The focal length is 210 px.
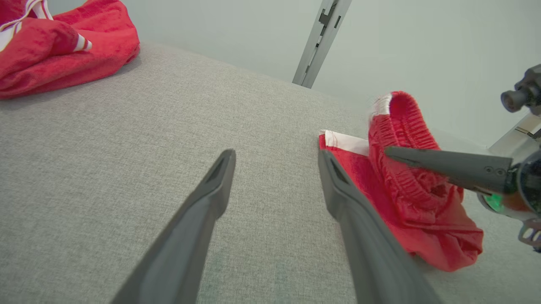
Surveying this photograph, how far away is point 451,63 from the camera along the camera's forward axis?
689mm

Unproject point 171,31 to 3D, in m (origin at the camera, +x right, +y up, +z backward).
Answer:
(-0.312, 0.360, -0.638)

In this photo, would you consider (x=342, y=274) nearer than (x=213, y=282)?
No

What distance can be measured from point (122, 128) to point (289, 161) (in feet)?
0.579

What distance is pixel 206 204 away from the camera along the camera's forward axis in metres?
0.072

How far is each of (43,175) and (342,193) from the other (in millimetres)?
217

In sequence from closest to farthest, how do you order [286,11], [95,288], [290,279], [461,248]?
1. [95,288]
2. [290,279]
3. [461,248]
4. [286,11]

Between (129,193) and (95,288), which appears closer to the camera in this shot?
(95,288)

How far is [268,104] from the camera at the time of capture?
31.5 centimetres

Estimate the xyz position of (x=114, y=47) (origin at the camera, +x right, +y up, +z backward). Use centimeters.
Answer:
(-19.8, 12.3, -25.2)

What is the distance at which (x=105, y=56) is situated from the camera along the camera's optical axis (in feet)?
0.782

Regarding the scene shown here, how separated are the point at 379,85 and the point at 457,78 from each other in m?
0.288

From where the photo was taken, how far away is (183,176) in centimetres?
18.2

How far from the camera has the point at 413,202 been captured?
17.2cm

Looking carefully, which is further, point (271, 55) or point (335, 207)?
point (271, 55)

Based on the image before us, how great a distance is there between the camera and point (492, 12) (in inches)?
23.08

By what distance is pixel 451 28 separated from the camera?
2.033ft

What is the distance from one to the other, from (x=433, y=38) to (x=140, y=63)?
0.830 m

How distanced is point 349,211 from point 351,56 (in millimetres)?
735

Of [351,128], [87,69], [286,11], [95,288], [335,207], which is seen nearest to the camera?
[335,207]

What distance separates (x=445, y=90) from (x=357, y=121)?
2.166 feet

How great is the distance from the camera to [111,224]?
5.60 inches

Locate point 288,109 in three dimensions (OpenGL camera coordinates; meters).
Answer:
(0.029, 0.054, -0.319)
